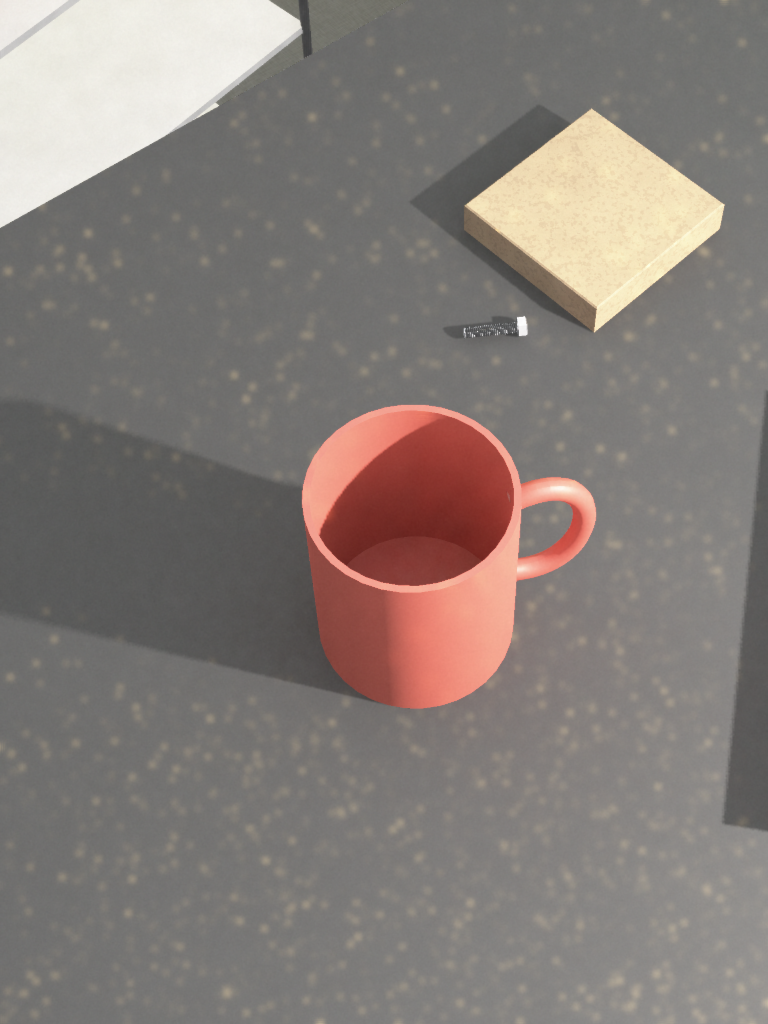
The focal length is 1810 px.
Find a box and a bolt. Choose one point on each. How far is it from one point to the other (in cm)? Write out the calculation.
Box: pixel (592, 218), depth ~ 92.3 cm
Bolt: pixel (498, 329), depth ~ 90.7 cm
Gap in the image plane ~ 7.6 cm
Depth gap = 92.3 - 90.7 = 1.6 cm
Straight-line distance = sqrt(gap in the image plane**2 + depth gap**2) = sqrt(7.6**2 + 1.6**2) = 7.8 cm
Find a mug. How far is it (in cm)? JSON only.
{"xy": [419, 530], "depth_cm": 84.5}
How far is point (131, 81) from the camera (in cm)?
190.5
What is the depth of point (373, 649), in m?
0.767
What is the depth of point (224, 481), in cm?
87.4
